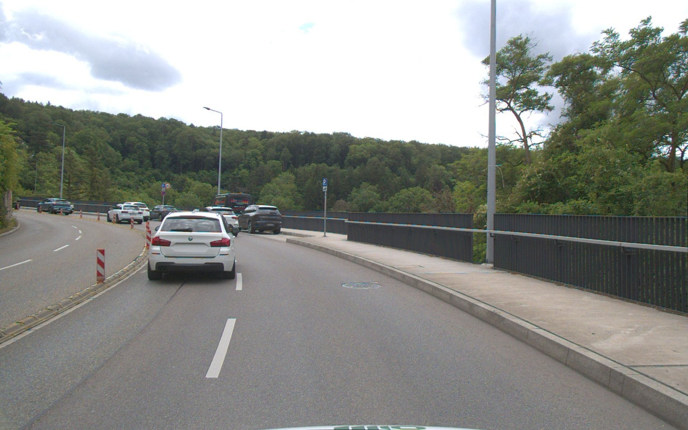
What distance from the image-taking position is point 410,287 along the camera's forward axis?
11927 millimetres

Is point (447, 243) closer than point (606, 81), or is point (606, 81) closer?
point (447, 243)

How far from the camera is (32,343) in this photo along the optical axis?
6733mm

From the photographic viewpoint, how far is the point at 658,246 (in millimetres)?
8510

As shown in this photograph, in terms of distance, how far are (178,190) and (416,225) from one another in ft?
146

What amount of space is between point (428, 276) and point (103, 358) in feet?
24.3

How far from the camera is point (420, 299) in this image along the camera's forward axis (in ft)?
33.8

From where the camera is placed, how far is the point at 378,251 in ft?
65.2

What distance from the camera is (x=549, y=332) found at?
670 cm

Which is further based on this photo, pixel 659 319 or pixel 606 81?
pixel 606 81

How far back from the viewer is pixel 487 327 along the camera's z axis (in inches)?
308

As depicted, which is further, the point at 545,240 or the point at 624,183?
the point at 624,183

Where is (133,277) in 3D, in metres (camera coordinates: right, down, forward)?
(-4.92, 1.42, 13.19)

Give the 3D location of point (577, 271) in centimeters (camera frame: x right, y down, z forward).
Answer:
(431, 107, 1097)

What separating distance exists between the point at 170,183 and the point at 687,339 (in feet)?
190

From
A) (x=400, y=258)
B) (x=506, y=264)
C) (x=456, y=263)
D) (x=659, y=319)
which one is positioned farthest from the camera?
(x=400, y=258)

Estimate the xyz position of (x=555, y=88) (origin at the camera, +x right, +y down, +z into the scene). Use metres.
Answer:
(9.40, -5.34, 26.36)

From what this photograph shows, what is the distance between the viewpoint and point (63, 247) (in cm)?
2097

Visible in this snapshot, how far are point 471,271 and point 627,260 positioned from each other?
4.29 meters

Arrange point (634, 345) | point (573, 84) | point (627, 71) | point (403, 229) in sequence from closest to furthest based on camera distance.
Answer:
point (634, 345)
point (627, 71)
point (403, 229)
point (573, 84)

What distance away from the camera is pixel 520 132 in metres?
25.4

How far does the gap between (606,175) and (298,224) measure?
2969cm

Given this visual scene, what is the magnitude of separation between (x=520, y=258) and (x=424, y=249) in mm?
6502
